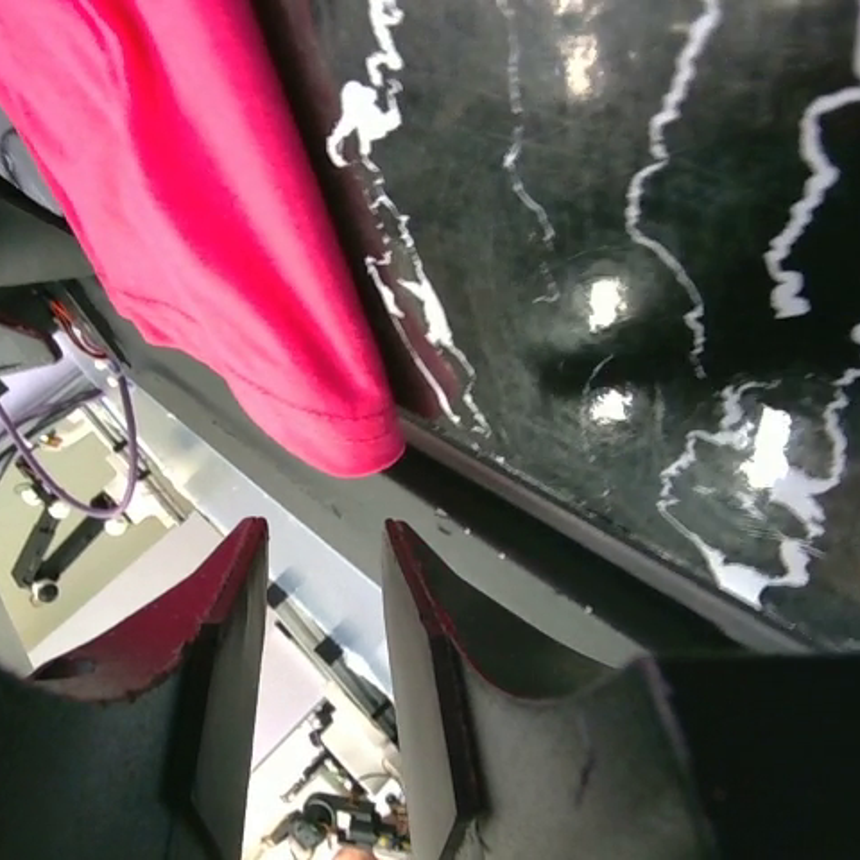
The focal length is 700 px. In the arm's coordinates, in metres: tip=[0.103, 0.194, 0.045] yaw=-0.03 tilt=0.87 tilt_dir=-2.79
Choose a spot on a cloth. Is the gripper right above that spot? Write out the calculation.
Cloth: at (147, 106)
Where the gripper would land: (446, 420)
Error right in the image ≈ -0.077 m
Error up in the image ≈ 0.045 m
Image right, in the arm's axes = (cos(yaw), sin(yaw)) = (cos(-0.03), sin(-0.03)) = (1.000, -0.030)
Image up, in the arm's axes = (-sin(yaw), cos(yaw)) = (0.030, 1.000)
Move = error right * image right + error up * image up = -0.077 * (1.000, -0.030) + 0.045 * (0.030, 1.000) = (-0.076, 0.047) m
New position = tip + move = (0.103, 0.194) + (-0.076, 0.047) = (0.027, 0.241) m
Length of the move = sqrt((-0.076)^2 + 0.047^2) = 0.089 m
Lined up (within 0.02 m)? 0.089 >= 0.02, so no
